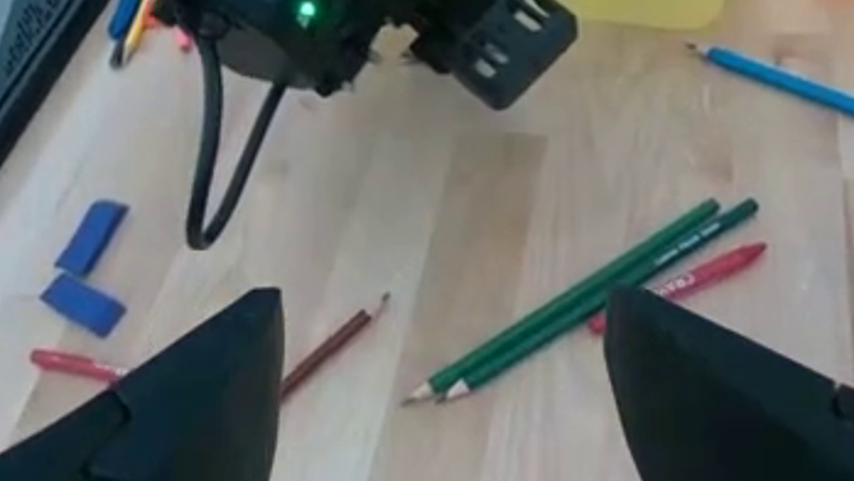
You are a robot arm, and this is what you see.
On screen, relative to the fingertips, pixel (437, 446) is lower.
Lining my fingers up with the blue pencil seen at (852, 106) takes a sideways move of 0.221m to the right.
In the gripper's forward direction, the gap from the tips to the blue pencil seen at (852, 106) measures 0.280m.
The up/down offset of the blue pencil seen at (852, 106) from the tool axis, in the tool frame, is 0.037m down.
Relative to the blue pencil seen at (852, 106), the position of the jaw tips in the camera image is lower.
